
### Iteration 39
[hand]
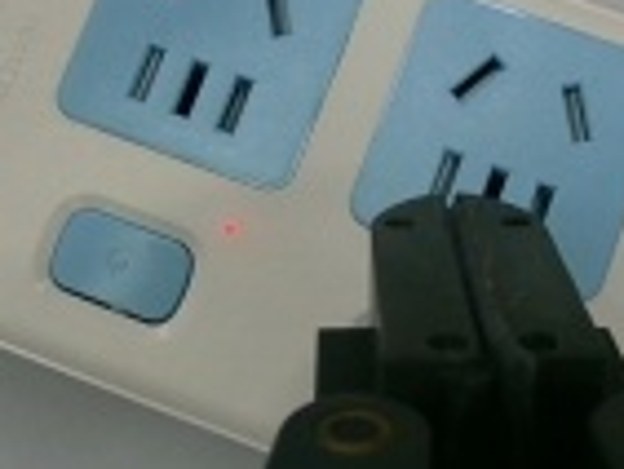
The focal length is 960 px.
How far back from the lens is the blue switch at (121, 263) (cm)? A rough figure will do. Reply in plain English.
Along the camera's viewing axis, the blue switch at (121, 263) is 13 centimeters out.

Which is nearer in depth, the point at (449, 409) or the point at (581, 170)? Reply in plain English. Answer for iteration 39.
Between the point at (449, 409) and the point at (581, 170), the lens is nearest to the point at (449, 409).

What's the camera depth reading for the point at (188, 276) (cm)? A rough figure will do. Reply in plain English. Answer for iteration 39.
The range from the camera to the point at (188, 276) is 13 centimeters.


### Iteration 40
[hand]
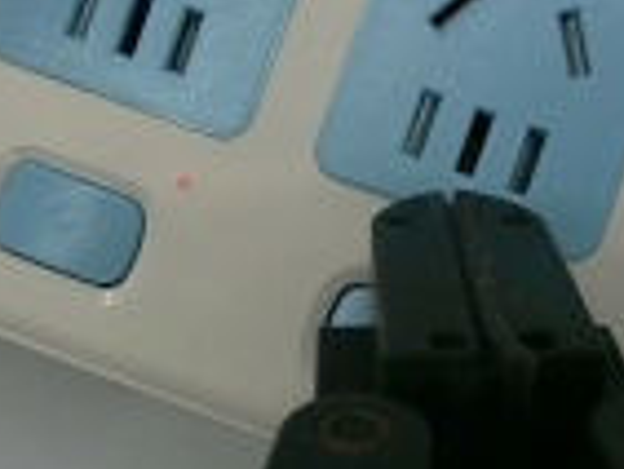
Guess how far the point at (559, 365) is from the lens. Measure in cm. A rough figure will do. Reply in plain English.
The point at (559, 365) lies at roughly 7 centimeters from the camera.

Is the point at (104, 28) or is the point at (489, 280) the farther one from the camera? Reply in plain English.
Of the point at (104, 28) and the point at (489, 280), the one with the larger depth is the point at (104, 28).

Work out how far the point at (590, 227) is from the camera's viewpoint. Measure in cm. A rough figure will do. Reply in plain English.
Relative to the camera, the point at (590, 227) sits at a depth of 11 centimeters.

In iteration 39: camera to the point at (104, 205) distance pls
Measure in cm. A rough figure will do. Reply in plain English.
The distance between the lens and the point at (104, 205) is 13 centimeters.

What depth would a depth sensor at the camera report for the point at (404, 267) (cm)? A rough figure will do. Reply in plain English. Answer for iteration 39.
The photo places the point at (404, 267) at a depth of 9 centimeters.

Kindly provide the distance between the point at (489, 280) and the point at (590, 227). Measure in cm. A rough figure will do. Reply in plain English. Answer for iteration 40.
Measured in 3D, the distance from the point at (489, 280) to the point at (590, 227) is 3 centimeters.

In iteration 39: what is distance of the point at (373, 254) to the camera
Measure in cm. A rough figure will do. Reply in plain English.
The point at (373, 254) has a depth from the camera of 9 centimeters.

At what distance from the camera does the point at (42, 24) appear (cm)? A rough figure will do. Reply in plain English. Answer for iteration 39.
The photo places the point at (42, 24) at a depth of 13 centimeters.

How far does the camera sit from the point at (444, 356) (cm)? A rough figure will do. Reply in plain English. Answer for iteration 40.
The camera's distance to the point at (444, 356) comes out to 7 centimeters.

